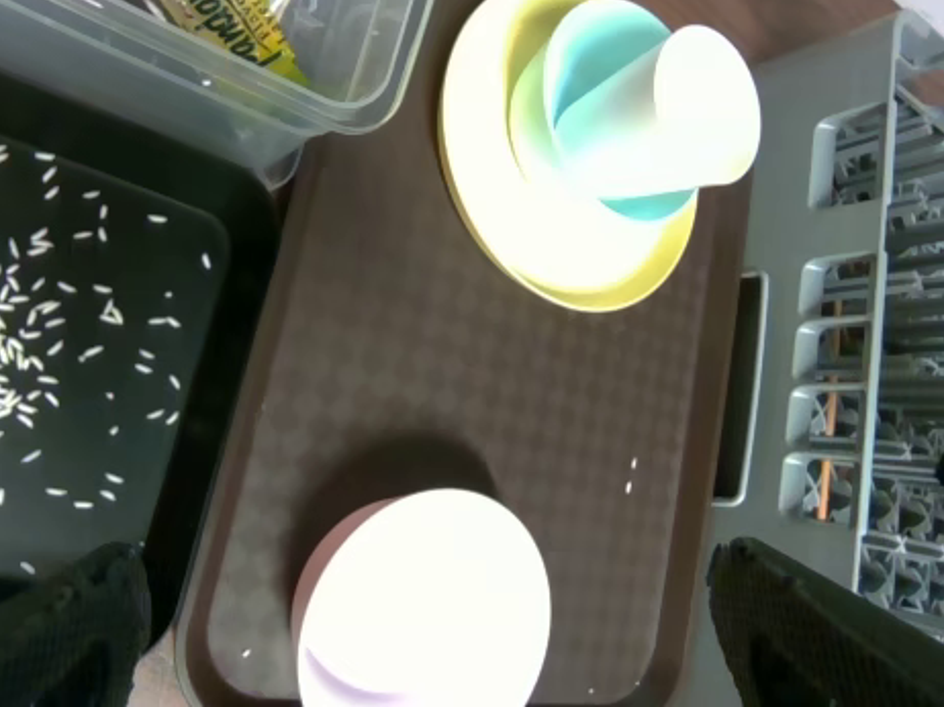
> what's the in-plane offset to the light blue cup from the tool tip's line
9.9 cm right, 6.5 cm up
